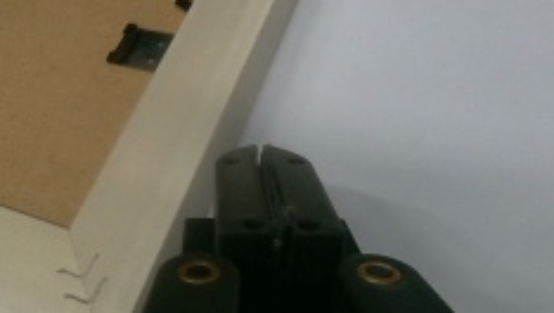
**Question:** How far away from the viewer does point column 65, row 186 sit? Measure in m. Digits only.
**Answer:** 0.142

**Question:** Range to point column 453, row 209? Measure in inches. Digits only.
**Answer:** 5.0

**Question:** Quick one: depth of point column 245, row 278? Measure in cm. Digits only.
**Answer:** 7.8

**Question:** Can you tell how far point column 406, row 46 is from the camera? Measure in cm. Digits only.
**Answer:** 15.5

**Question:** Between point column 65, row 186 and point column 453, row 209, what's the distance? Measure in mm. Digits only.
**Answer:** 103

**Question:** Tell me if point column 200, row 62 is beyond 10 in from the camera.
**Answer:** No.

